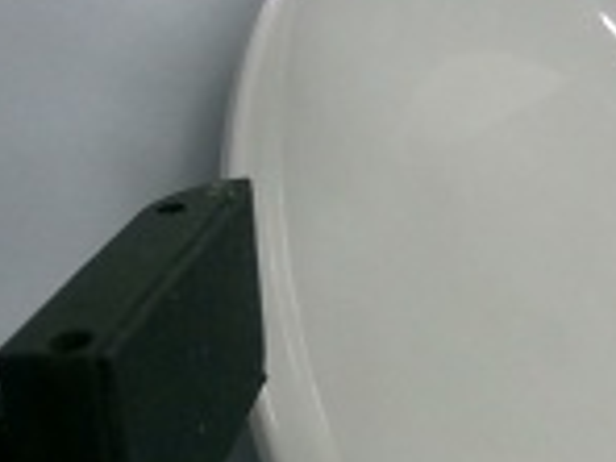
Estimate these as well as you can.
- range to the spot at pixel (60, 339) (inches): 3
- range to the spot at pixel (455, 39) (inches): 8
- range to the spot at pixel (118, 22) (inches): 6
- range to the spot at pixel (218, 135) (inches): 6
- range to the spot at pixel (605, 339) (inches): 8
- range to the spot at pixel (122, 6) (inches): 6
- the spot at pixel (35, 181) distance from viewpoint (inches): 5
